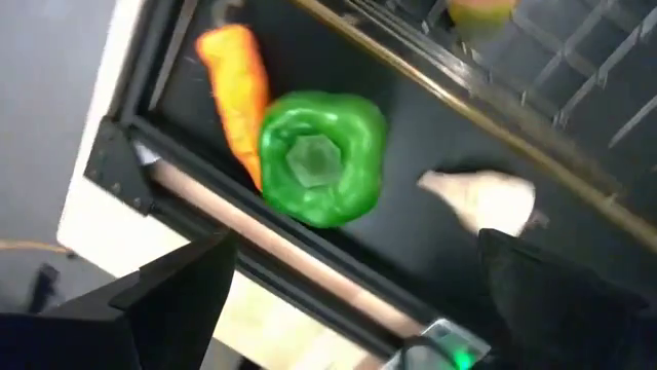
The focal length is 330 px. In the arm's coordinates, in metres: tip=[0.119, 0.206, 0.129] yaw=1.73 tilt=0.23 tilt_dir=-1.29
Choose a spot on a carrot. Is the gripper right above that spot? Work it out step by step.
Carrot: at (236, 87)
Going straight down, the gripper lands at: (380, 178)
Error right in the image ~ -0.094 m
Error up in the image ~ 0.040 m
Image right, in the arm's axes = (cos(yaw), sin(yaw)) = (cos(1.73), sin(1.73)) = (-0.159, 0.987)
Image up, in the arm's axes = (-sin(yaw), cos(yaw)) = (-0.987, -0.159)
Move = error right * image right + error up * image up = -0.094 * (-0.159, 0.987) + 0.040 * (-0.987, -0.159) = (-0.025, -0.099) m
Target = tip + move = (0.119, 0.206) + (-0.025, -0.099) = (0.094, 0.107) m
Distance to move = sqrt((-0.025)**2 + (-0.099)**2) = 0.102 m
Lined up (within 0.02 m)? 0.102 >= 0.02, so no
